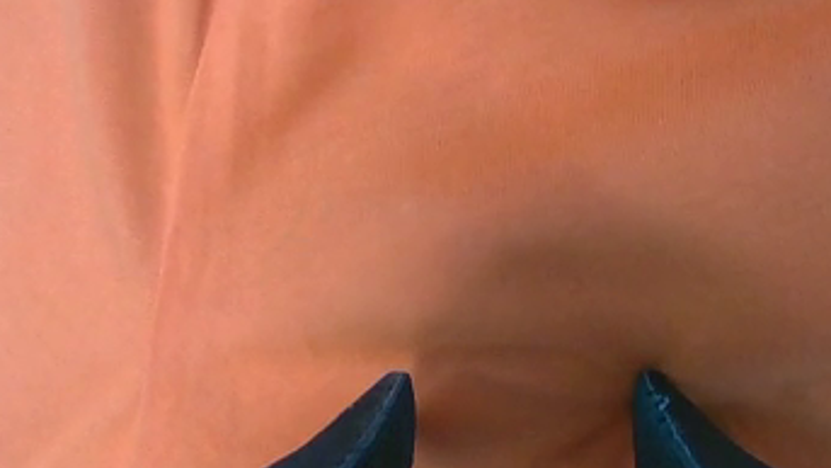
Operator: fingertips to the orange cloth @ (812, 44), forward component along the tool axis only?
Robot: 2.0 cm
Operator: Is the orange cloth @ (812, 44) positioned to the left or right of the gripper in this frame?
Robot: right
